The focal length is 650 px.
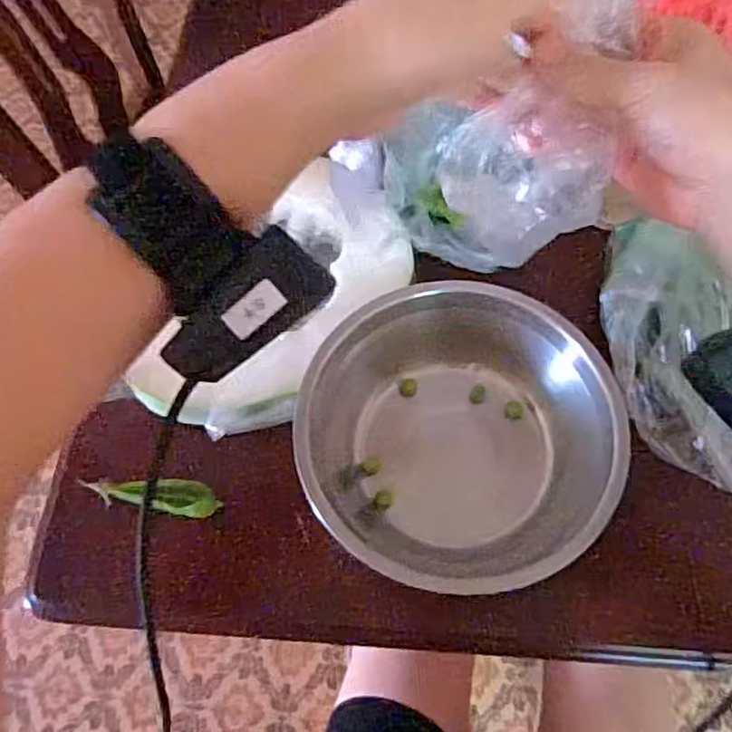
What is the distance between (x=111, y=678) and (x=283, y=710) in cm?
28.9

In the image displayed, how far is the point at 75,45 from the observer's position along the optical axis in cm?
83.3

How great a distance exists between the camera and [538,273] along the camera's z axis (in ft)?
1.658

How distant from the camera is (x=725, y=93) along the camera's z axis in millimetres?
279

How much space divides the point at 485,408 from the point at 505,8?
0.268 metres

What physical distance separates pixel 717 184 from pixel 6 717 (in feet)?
4.089

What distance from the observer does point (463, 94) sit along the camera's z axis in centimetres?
33.2

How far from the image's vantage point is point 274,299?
253mm

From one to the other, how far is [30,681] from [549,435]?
1065mm

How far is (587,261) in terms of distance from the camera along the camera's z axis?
49.1 cm

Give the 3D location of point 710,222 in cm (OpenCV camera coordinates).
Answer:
(15.1, -6.3, 28.7)

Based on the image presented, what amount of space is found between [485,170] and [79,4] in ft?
2.430

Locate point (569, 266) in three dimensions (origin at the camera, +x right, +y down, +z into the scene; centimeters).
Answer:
(15.5, -7.5, 49.6)

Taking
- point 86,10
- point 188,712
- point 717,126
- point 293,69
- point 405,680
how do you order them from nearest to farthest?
point 293,69 → point 717,126 → point 405,680 → point 86,10 → point 188,712

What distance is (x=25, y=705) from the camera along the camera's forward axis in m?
1.067

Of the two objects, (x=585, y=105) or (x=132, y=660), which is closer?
(x=585, y=105)

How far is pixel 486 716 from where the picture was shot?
3.347 ft

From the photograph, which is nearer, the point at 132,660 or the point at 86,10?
the point at 86,10

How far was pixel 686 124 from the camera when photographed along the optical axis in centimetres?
27.9

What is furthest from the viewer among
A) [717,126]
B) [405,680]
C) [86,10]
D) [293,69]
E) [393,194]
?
[86,10]

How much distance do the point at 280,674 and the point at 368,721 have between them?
551mm

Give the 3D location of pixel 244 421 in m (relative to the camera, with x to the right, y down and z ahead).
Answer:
(-0.078, 0.036, 0.420)
